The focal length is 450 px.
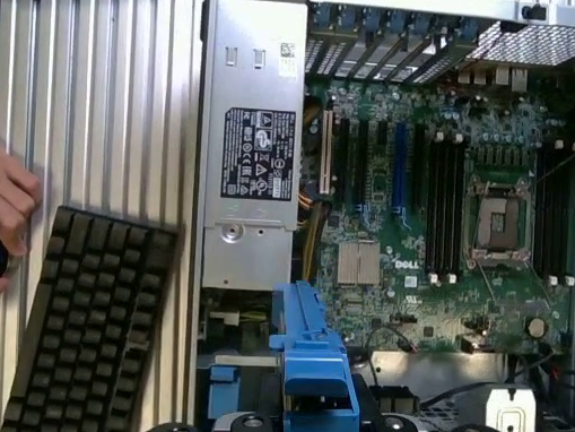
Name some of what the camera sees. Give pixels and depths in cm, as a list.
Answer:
- empty processor socket (503, 217): 49.3 cm
- black keyboard (86, 336): 43.3 cm

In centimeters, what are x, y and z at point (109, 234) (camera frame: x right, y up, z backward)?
(-17.9, -1.9, -44.2)

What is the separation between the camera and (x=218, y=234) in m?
0.32

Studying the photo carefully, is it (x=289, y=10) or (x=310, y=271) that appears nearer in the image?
(x=289, y=10)

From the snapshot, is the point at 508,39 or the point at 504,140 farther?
the point at 504,140

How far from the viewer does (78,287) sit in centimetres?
43.6

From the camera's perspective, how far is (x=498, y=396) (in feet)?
1.33

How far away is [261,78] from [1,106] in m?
0.32

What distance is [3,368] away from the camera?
0.46 m

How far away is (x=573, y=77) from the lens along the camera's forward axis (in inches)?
18.51

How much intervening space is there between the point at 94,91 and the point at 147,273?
204 millimetres

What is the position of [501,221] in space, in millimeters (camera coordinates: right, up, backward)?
(235, -6, -493)

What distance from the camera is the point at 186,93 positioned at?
1.568 ft

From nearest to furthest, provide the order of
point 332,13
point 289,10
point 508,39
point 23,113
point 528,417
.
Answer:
point 289,10 < point 332,13 < point 508,39 < point 528,417 < point 23,113

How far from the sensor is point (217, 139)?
1.031 feet

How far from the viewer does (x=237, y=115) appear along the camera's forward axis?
0.32 metres

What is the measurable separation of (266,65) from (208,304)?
7.23 inches

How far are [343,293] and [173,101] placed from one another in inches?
10.84
